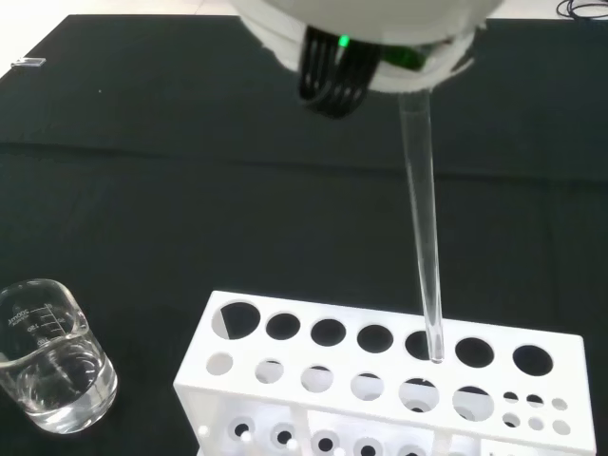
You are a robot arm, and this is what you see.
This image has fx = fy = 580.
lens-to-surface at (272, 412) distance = 41 cm
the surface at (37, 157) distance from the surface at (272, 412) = 43 cm
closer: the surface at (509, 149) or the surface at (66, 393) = The surface at (66, 393)
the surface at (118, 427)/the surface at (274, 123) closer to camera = The surface at (118, 427)
